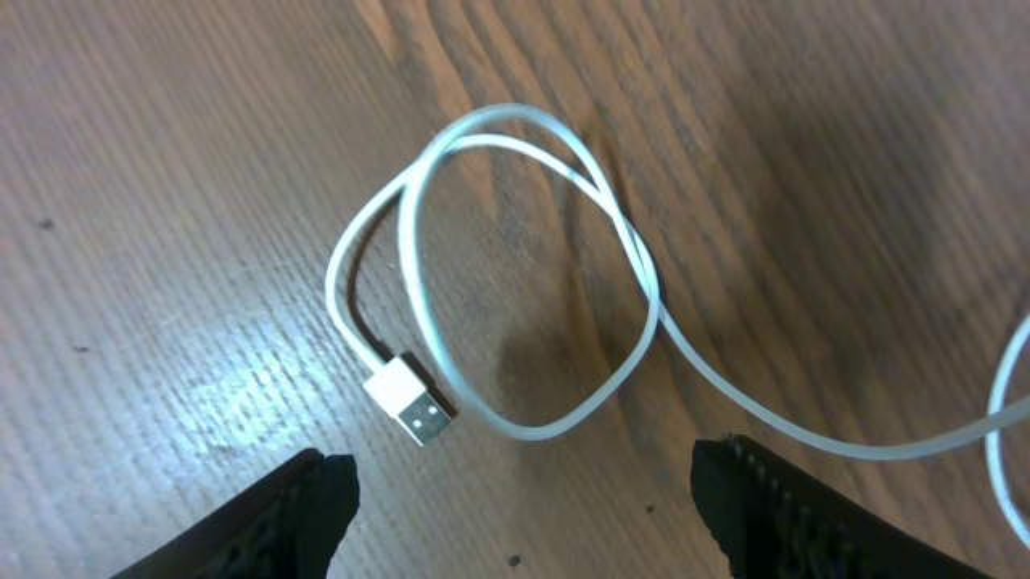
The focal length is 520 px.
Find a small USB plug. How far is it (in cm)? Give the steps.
Position in the image: (395, 386)
Endpoints: (380, 370), (436, 434)
Apparent span = sqrt((436 - 380)**2 + (434 - 370)**2) = 85 px
Physical span ~ 2.6 cm
Depth = focal length * physical span / apparent span = 520 * 2.6 / 85 = 15.9 cm
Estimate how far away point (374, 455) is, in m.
0.16
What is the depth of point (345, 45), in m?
0.16
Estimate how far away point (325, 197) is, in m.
0.16
